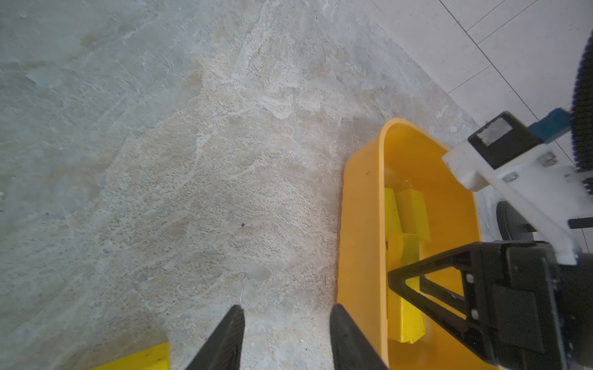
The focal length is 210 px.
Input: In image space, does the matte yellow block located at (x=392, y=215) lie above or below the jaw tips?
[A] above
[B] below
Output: [A]
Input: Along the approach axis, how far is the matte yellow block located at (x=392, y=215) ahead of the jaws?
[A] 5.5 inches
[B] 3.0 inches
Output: [A]
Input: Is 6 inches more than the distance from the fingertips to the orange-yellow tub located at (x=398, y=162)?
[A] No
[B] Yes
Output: [A]
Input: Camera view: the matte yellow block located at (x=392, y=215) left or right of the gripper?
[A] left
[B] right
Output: [B]
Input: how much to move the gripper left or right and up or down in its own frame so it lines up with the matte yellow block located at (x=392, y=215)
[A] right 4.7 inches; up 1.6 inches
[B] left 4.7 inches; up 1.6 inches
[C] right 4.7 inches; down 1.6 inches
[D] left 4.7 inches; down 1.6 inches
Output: [C]
